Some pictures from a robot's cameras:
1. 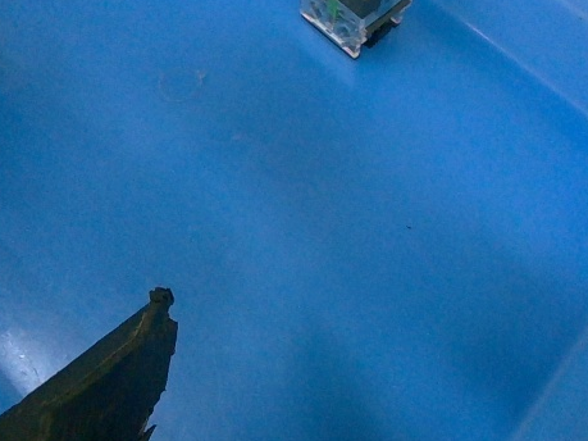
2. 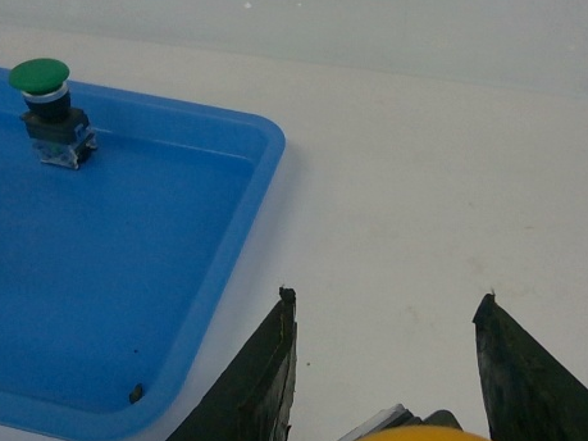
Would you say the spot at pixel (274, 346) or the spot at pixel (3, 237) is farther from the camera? spot at pixel (3, 237)
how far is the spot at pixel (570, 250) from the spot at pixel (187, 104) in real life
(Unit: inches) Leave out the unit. 12.4
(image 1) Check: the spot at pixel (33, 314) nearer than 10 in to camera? yes
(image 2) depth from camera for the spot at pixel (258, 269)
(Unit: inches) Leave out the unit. 13.5
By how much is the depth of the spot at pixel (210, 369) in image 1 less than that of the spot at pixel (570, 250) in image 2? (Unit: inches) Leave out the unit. 7.9
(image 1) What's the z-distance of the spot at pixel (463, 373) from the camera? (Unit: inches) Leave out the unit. 6.3
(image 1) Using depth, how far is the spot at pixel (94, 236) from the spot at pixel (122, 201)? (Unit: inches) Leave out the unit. 0.6
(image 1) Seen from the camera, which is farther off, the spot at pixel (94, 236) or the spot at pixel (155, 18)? spot at pixel (155, 18)
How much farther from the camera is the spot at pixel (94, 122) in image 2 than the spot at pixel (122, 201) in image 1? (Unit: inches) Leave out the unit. 9.9
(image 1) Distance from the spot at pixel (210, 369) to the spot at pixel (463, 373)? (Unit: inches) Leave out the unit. 3.1
